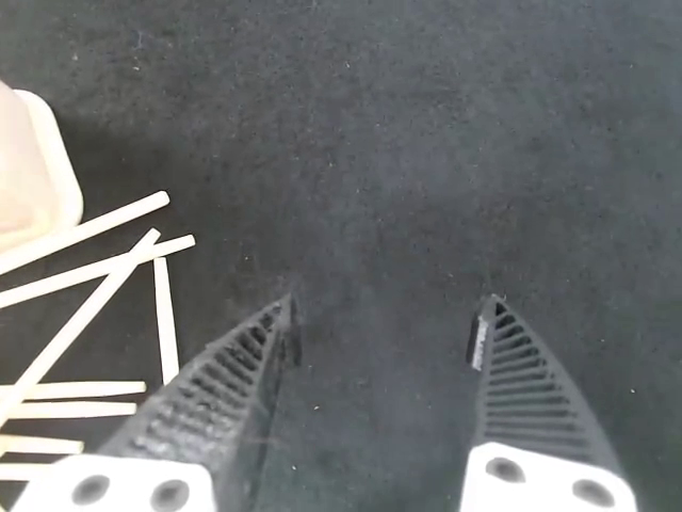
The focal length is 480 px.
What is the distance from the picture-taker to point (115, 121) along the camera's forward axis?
21.3 cm

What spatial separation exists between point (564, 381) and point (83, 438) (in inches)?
7.04

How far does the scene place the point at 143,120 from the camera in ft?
0.70

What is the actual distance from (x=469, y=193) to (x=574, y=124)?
51 millimetres

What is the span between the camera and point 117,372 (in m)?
0.19

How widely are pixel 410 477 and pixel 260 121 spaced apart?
155 millimetres

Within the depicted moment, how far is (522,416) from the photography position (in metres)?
0.09

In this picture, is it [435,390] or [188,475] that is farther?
[435,390]

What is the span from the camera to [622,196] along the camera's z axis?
192 mm

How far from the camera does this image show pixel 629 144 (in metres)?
0.20

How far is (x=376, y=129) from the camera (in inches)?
8.03

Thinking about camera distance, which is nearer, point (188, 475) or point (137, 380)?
point (188, 475)

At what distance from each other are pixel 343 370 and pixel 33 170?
5.44 inches

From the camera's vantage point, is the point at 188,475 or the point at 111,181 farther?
the point at 111,181

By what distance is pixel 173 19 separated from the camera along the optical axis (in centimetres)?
21.9

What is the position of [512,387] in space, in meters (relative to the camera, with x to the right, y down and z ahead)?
(0.035, 0.028, 0.097)

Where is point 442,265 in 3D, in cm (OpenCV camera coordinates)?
(4.3, 0.6, 19.3)

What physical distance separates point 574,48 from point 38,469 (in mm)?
276

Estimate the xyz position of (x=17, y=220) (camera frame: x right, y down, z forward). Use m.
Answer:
(-0.117, -0.011, 0.180)

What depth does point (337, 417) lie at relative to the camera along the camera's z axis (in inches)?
7.31

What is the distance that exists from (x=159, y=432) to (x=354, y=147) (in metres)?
0.14
